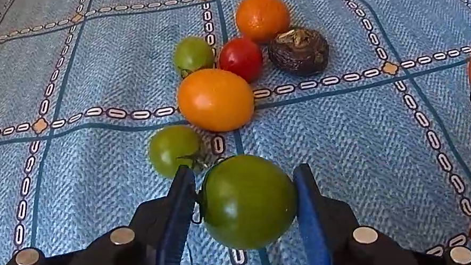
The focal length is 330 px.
[request] If a scanner swept across the photo starting from its left edge, which would it reach first, the small green tomato seen at 173,149 or the dark brown fruit seen at 298,49?
[reply] The small green tomato
[request] Cropping in from just one edge, from which edge, bottom or top, would the dark brown fruit seen at 298,49 survive longer than the orange tomato seen at 215,100?
[reply] Bottom
